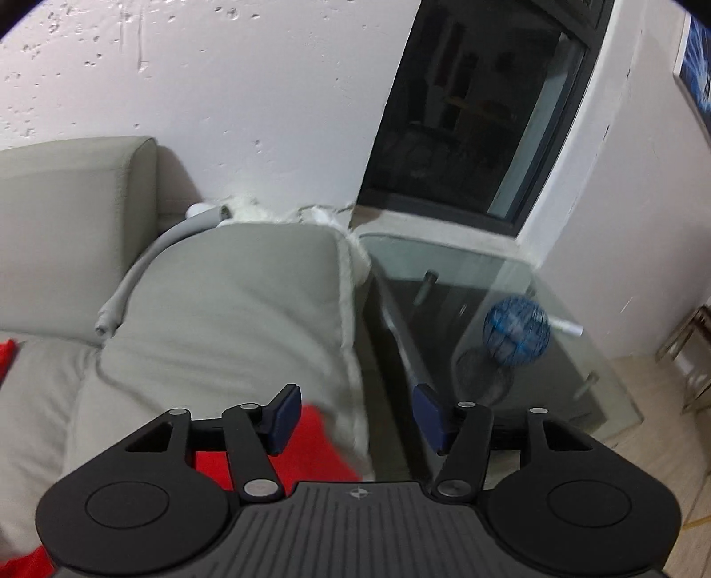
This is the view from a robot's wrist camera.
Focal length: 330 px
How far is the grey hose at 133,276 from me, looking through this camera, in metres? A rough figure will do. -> 0.35 m
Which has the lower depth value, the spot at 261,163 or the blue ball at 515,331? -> the blue ball at 515,331
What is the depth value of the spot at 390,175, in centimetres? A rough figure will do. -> 64 cm
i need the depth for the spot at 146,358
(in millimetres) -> 262 mm
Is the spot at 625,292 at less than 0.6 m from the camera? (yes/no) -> no
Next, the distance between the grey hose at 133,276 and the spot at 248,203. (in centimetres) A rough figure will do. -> 21 cm
